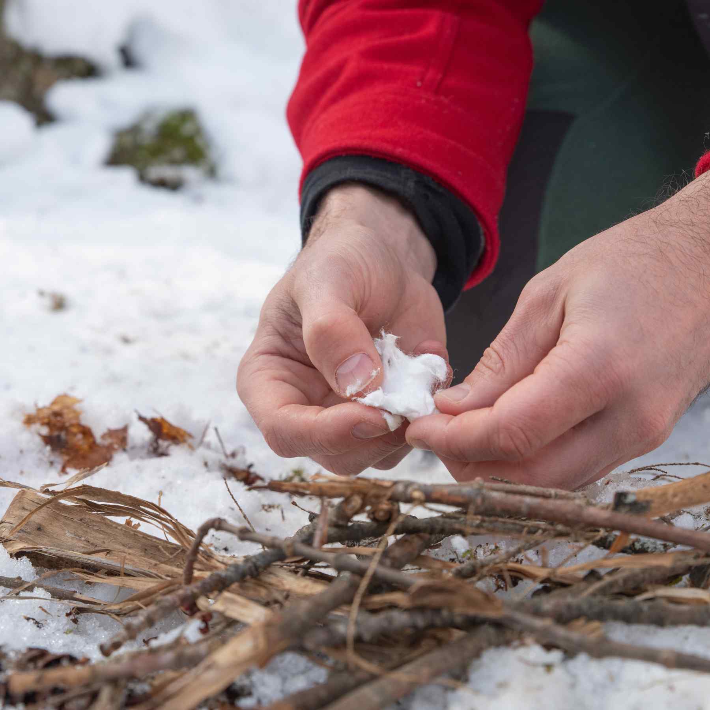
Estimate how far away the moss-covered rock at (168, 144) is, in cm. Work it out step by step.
Endpoints: (105, 160), (216, 160)
True size ≈ 9.5 cm
Apparent size = 216 − 105 = 111 px
Focal length ≈ 1720 px
Depth = focal length × true size ÷ apparent size = 1720 × 9.5 ÷ 111 = 147.2 cm
